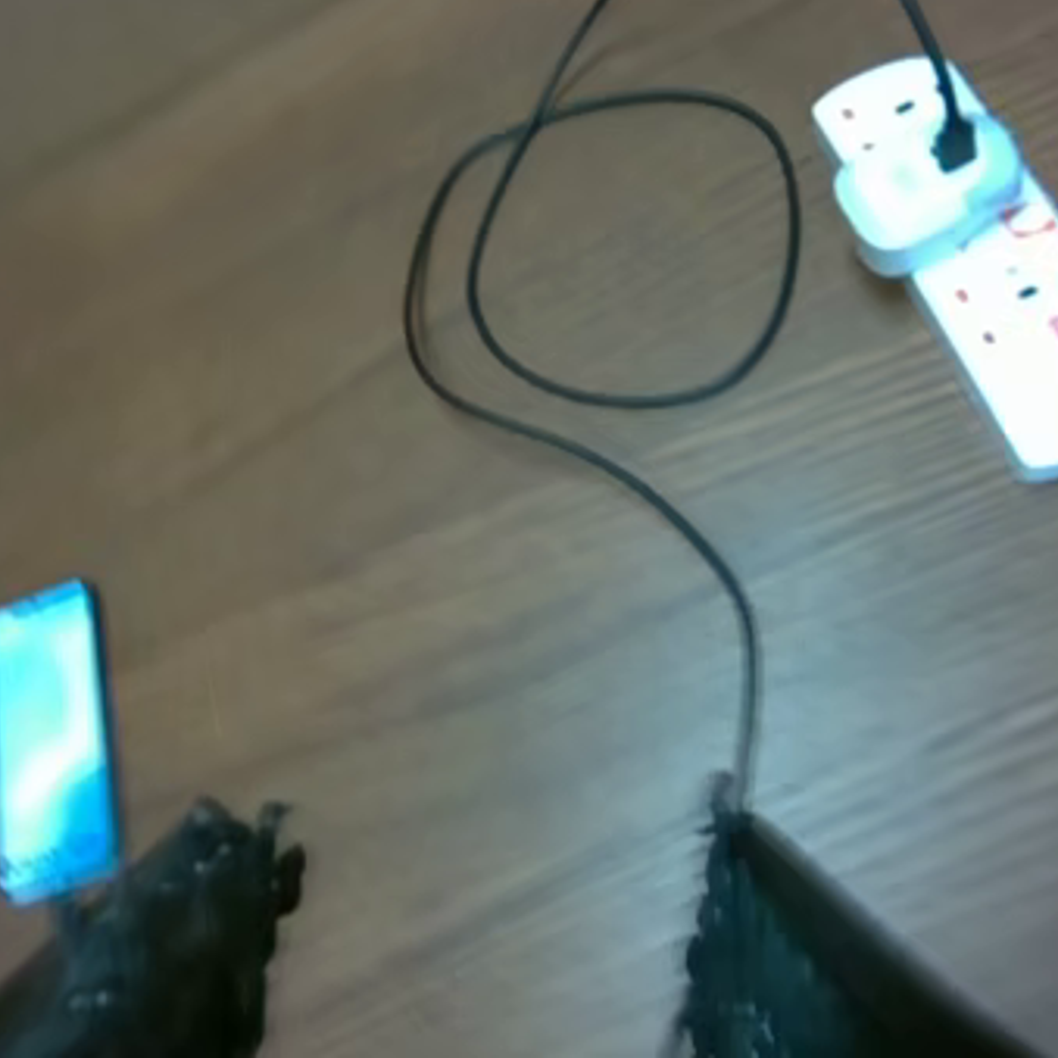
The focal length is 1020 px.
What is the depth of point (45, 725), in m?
0.55
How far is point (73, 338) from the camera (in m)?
0.64
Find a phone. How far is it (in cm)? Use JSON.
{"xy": [57, 853], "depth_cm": 52.1}
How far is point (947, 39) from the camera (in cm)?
48.8
